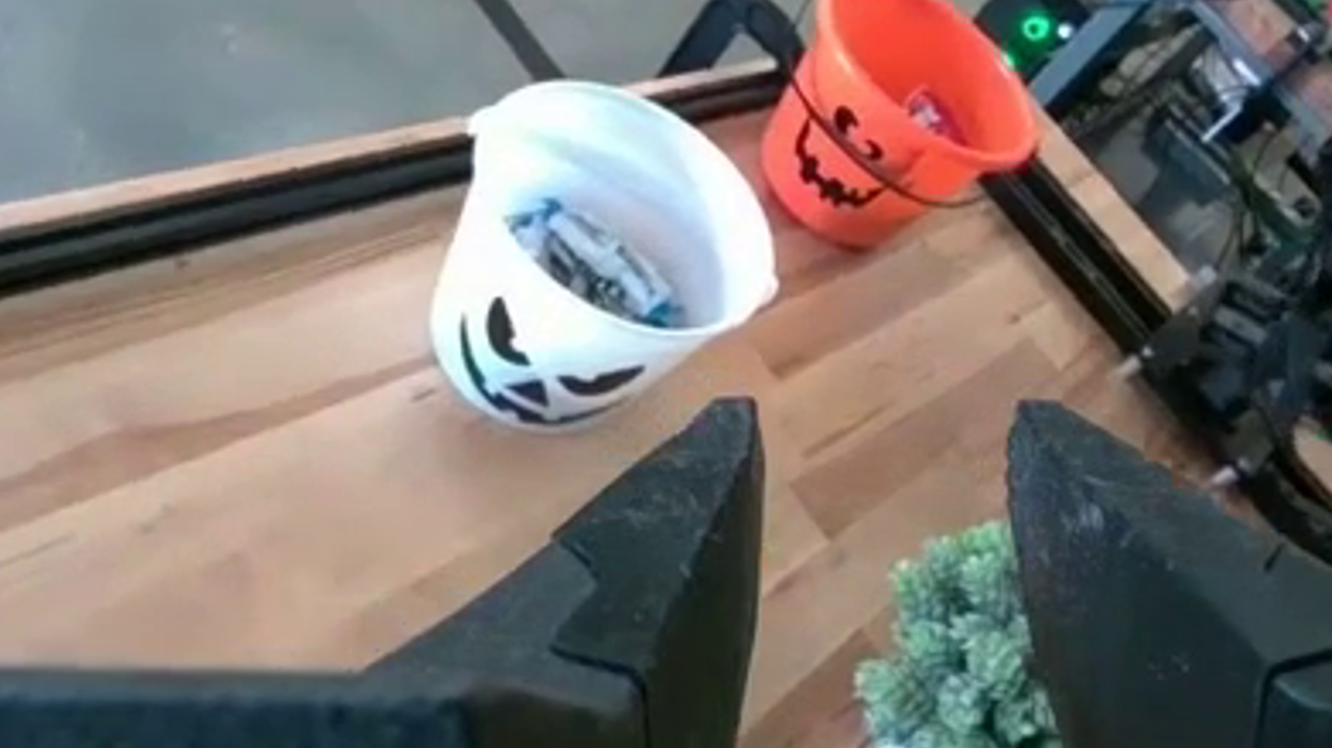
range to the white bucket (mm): 489
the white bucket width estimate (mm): 165
